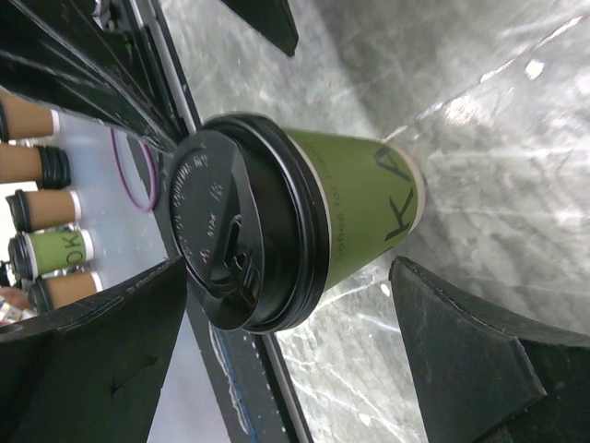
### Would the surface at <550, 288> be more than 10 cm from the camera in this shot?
Yes.

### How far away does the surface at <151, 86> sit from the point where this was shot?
39.3 cm.

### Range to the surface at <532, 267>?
17.1 cm.

